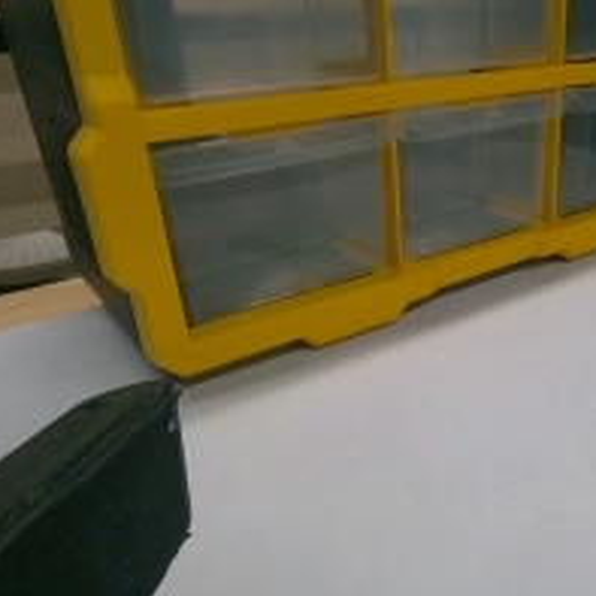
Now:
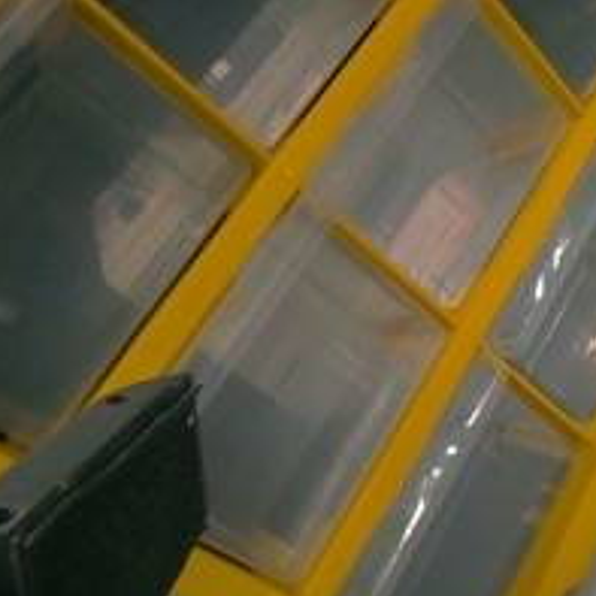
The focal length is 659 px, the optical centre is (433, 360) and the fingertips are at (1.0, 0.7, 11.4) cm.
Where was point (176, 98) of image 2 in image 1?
out of view
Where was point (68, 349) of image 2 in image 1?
out of view
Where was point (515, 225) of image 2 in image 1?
[471, 74]
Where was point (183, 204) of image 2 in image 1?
out of view
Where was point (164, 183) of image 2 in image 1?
out of view
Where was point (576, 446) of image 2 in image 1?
[389, 264]
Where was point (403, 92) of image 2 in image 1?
out of view
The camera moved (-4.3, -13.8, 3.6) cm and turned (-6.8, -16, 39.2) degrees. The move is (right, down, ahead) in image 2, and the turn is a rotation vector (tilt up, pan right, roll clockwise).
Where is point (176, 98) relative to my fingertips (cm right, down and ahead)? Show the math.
Same point in image 1: out of view, so can't triangulate
Depth ≈ 21.1 cm
Right of the camera = (x - centre x) * depth / focal length = (176 - 433) * 21.1 / 659 = -8.2 cm
Down from the camera = (y - centre y) * depth / focal length = (98 - 360) * 21.1 / 659 = -8.4 cm
Offset = (right, down, depth) - fingertips = (-8.2, -8.4, 21.1) - (1.0, 0.7, 11.4) = (-9.2, -9.1, 9.7) cm
Between the fingers? no
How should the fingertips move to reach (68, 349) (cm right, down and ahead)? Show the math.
Same point in image 1: out of view, so can't triangulate
Depth ≈ 19.8 cm
Right of the camera = (x - centre x) * depth / focal length = (68 - 433) * 19.8 / 659 = -11.0 cm
Down from the camera = (y - centre y) * depth / focal length = (349 - 360) * 19.8 / 659 = -0.3 cm
Offset = (right, down, depth) - fingertips = (-11.0, -0.3, 19.8) - (1.0, 0.7, 11.4) = (-12.0, -1.0, 8.4) cm
Between the fingers? no
